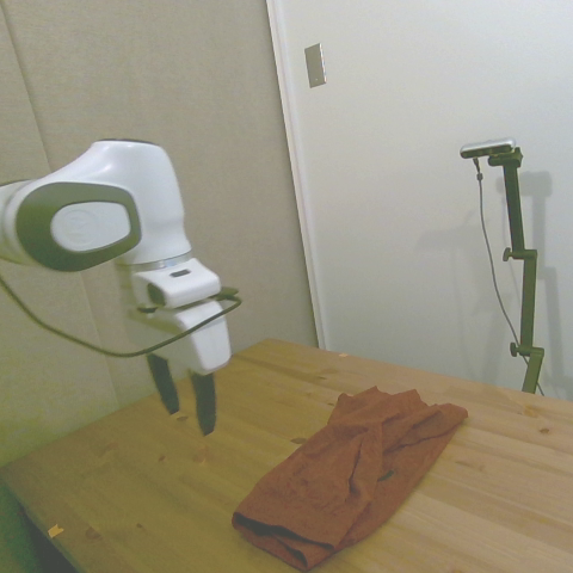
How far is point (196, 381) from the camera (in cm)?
55.4
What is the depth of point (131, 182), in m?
0.49
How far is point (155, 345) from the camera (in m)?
0.59
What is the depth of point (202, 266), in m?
0.55
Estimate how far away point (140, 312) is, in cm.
59.9
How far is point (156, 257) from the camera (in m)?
0.52
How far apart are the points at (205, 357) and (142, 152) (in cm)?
22.9
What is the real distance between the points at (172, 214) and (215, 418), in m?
0.26
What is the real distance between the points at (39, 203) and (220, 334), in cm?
21.3
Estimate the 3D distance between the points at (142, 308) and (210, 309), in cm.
9.7
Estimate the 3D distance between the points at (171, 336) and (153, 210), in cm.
14.8
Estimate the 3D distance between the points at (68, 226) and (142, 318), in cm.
18.4
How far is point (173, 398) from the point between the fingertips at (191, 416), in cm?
4.3
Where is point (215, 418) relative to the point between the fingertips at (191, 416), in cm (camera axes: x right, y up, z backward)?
4.0, 0.5, 3.0
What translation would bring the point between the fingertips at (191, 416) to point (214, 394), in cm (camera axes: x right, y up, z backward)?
4.1, 3.8, 4.3
